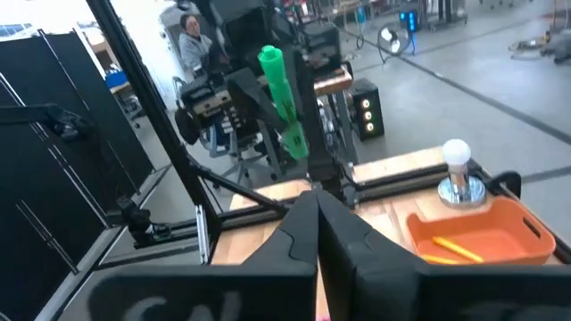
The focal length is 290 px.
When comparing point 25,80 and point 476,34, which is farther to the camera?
point 476,34

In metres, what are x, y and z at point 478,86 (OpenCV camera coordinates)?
(2.251, -0.833, 3.260)

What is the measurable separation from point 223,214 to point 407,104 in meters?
3.14

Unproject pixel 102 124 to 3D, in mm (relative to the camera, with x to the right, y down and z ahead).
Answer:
(-1901, -374, 3022)

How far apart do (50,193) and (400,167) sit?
2.68 metres

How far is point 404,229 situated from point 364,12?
18.131ft

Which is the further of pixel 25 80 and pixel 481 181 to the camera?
pixel 25 80

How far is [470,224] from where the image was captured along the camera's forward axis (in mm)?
589

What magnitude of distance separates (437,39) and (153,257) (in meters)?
5.60

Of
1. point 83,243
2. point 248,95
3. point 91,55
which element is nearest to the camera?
point 248,95

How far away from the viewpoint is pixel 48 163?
2354 mm

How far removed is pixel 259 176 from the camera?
2.80 m

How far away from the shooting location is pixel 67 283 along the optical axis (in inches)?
88.68

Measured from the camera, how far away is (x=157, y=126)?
2.278 ft

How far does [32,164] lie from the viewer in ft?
7.28

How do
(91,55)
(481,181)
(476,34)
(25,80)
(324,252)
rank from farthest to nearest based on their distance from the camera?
(476,34)
(91,55)
(25,80)
(481,181)
(324,252)

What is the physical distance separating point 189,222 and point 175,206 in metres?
2.17

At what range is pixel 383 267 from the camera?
0.05 meters

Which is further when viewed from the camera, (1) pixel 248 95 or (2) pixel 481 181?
(2) pixel 481 181

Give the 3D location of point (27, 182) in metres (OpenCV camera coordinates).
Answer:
(-1.912, 0.170, 2.140)

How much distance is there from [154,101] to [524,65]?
4.29m

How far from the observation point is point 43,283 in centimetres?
210.0

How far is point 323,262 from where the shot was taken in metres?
0.08
